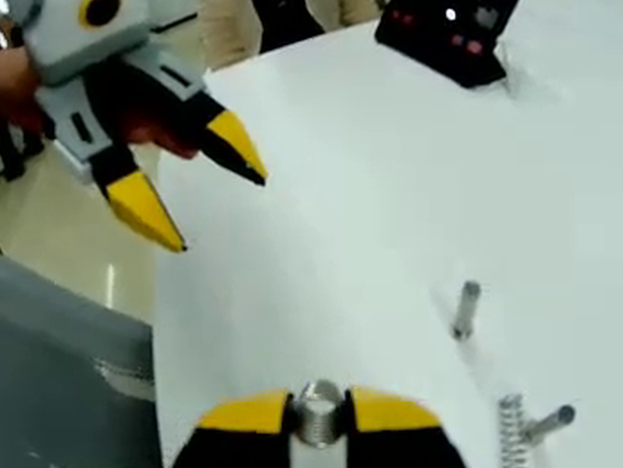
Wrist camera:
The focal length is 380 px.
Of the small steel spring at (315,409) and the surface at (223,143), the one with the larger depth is the surface at (223,143).
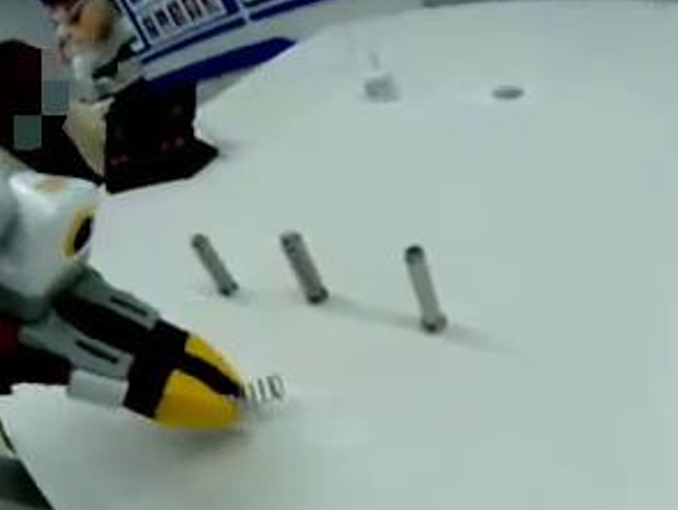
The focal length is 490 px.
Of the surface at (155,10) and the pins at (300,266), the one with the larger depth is the surface at (155,10).
